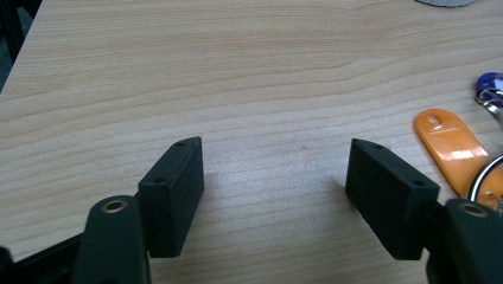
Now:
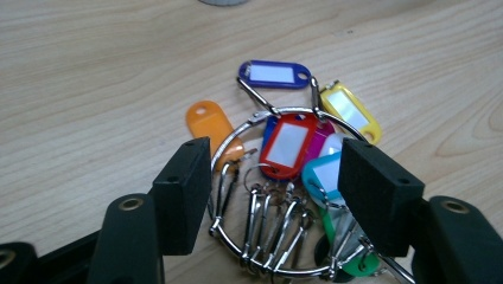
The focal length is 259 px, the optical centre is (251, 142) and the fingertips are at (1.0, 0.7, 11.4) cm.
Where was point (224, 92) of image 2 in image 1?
[458, 105]
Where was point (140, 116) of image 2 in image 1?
[357, 110]
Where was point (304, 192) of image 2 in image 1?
out of view
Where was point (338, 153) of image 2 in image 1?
out of view
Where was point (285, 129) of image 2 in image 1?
out of view
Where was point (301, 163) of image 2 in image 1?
out of view
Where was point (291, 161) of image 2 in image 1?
out of view
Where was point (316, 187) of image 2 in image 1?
out of view
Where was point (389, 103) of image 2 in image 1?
out of view
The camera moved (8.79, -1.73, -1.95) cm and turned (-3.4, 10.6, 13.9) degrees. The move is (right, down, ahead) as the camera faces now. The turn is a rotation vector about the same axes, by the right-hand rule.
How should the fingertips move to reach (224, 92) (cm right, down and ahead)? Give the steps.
In image 1: (458, 105)
Lens distortion: small
With the camera's turn undone = (458, 105) rotated by (3.4, -10.6, -13.9) degrees = (377, 56)
Disparity in x = 377 - 224 = 153 px
Pixels from centre = 377 - 251 = 126 px
Depth = (focal length · move right - pixels from centre · move ahead) / disparity = (259 · 8.79 - 126 · (-1.95)) / 153 = (2276.61 - (-245.7)) / 153 = 2522.31 / 153 = 16.5 cm
Right of the camera = (x - centre x) · depth / focal length = (224 - 251) · 16.5 / 259 = -1.7 cm
Down from the camera = (y - centre y) · depth / focal length = (92 - 142) · 16.5 / 259 = -3.2 cm
Offset = (right, down, depth) - fingertips = (-1.7, -3.2, 16.5) - (1.0, 0.7, 11.4) = (-2.7, -3.9, 5.1) cm
Would closing now pinch that exact spot? no
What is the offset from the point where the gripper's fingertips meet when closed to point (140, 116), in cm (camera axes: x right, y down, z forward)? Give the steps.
In image 1: (357, 110)
Lens distortion: small
With the camera's turn undone = (357, 110) rotated by (3.4, -10.6, -13.9) degrees = (294, 78)
Disparity in x = 294 - 140 = 154 px
Pixels from centre = 294 - 251 = 43 px
Depth = (focal length · move right - pixels from centre · move ahead) / disparity = (259 · 8.79 - 43 · (-1.95)) / 154 = (2276.61 - (-83.85)) / 154 = 2360.46 / 154 = 15.3 cm
Right of the camera = (x - centre x) · depth / focal length = (140 - 251) · 15.3 / 259 = -6.6 cm
Down from the camera = (y - centre y) · depth / focal length = (116 - 142) · 15.3 / 259 = -1.5 cm
Offset = (right, down, depth) - fingertips = (-6.6, -1.5, 15.3) - (1.0, 0.7, 11.4) = (-7.6, -2.2, 3.9) cm
Would closing now pinch that exact spot? no
